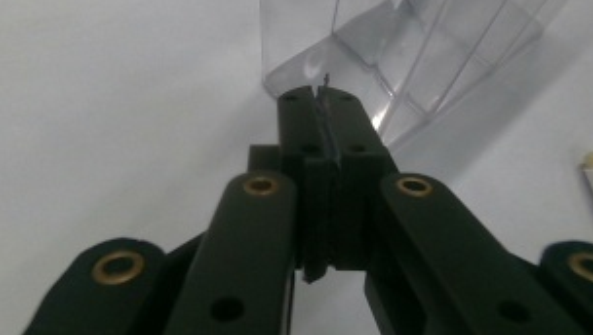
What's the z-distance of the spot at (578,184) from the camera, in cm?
16.3 cm
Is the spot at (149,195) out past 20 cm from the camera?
nope
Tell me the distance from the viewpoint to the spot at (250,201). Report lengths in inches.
3.0 in
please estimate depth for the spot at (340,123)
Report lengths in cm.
10.3 cm
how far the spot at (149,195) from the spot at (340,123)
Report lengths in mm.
83 mm
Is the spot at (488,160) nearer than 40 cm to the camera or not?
yep
